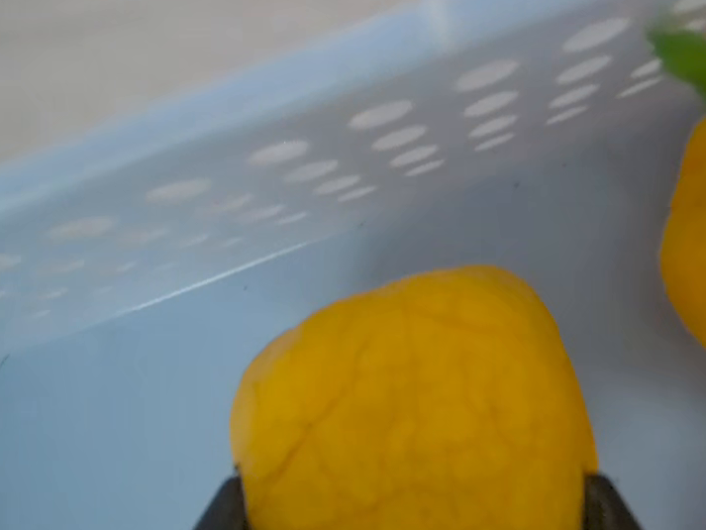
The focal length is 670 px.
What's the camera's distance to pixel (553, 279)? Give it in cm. 13.7
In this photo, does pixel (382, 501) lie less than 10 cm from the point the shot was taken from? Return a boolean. true
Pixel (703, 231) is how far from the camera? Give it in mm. 97
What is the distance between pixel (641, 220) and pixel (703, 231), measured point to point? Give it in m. 0.037
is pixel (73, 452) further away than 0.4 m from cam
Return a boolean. false
